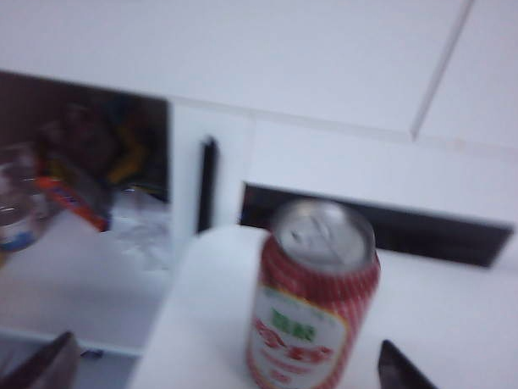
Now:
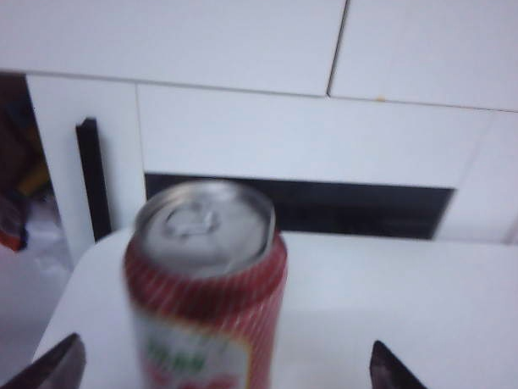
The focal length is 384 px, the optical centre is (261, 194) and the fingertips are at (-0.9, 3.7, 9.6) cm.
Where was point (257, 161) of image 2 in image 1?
[340, 185]
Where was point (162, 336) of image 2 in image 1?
[284, 309]
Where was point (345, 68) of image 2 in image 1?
[432, 112]
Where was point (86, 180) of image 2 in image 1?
[203, 185]
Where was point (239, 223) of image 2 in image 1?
[347, 238]
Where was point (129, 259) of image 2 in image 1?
[266, 250]
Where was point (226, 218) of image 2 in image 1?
[337, 233]
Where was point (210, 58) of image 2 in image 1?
[316, 97]
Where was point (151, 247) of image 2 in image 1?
[284, 244]
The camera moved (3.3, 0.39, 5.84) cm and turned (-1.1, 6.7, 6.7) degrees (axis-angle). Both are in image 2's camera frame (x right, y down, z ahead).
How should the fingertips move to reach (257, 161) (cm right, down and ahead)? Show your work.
Same point in image 1: (340, 185)
Lens distortion: small
With the camera's turn undone = (340, 185) rotated by (1.1, -6.7, -6.7) degrees = (292, 171)
Parallax in x = 292 − 257 = 35 px
Pixels from centre = 292 − 261 = 31 px
Depth = (focal length × move right − pixels from centre × move ahead) ÷ parallax = (384 × 3.3 − 31 × 5.84) ÷ 35 = (1267.2 − 181.04) ÷ 35 = 1086.16 ÷ 35 = 31.0 cm
Right of the camera = (x − centre x) × depth ÷ focal length = (257 − 261) × 31.0 ÷ 384 = -0.3 cm
Down from the camera = (y − centre y) × depth ÷ focal length = (161 − 194) × 31.0 ÷ 384 = -2.7 cm
From the fingertips = (right, down, depth) − fingertips = (-0.3, -2.7, 31.0) − (-0.9, 3.7, 9.6) = (0.6, -6.4, 21.4) cm
Would closing now pinch that exact spot? no
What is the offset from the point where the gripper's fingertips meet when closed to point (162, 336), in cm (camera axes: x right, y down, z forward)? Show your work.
Same point in image 1: (284, 309)
Lens distortion: small
With the camera's turn undone = (284, 309) rotated by (1.1, -6.7, -6.7) degrees = (252, 300)
Parallax in x = 252 − 162 = 90 px
Pixels from centre = 252 − 261 = -9 px
Depth = (focal length × move right − pixels from centre × move ahead) ÷ parallax = (384 × 3.3 − (-9) × 5.84) ÷ 90 = (1267.2 − (-52.56)) ÷ 90 = 1319.76 ÷ 90 = 14.7 cm
Right of the camera = (x − centre x) × depth ÷ focal length = (162 − 261) × 14.7 ÷ 384 = -3.8 cm
Down from the camera = (y − centre y) × depth ÷ focal length = (336 − 194) × 14.7 ÷ 384 = 5.4 cm
From the fingertips = (right, down, depth) − fingertips = (-3.8, 5.4, 14.7) − (-0.9, 3.7, 9.6) = (-2.9, 1.7, 5.1) cm
Would closing now pinch that exact spot? no
